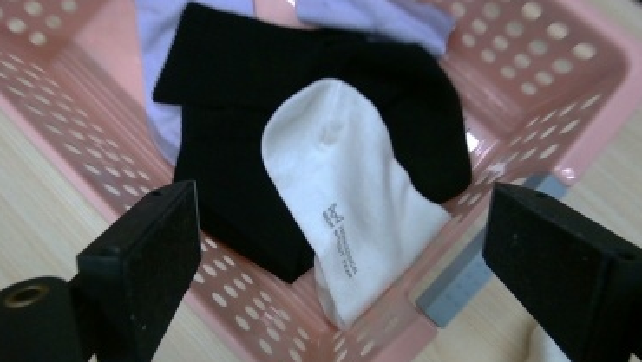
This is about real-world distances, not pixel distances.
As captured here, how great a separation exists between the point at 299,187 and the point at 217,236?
0.188 ft

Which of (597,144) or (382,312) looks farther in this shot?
(382,312)

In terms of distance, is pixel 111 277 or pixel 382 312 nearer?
pixel 111 277

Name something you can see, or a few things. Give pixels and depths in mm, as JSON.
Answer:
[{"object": "black sock", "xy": [236, 101], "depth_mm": 223}, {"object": "white sock", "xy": [349, 205], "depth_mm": 208}, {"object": "grey handle", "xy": [462, 274], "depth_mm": 156}]

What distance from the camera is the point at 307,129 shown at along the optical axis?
0.217 m

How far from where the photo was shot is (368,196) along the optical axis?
0.201 metres

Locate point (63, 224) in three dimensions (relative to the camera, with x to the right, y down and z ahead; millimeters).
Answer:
(-176, 30, 251)

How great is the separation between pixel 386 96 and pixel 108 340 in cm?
20.1

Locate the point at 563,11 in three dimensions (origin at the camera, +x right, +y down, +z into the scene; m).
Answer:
(0.108, -0.076, 0.170)

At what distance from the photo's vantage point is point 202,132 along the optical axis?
0.219m

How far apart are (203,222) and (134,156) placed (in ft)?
0.232

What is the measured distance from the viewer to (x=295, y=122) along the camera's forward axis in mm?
212

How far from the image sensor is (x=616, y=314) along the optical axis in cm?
6.4

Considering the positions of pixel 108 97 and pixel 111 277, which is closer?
pixel 111 277

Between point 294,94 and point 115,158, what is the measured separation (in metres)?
0.110

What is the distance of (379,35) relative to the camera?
229 millimetres

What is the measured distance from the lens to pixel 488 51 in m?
0.221

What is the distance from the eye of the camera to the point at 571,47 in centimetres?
18.0
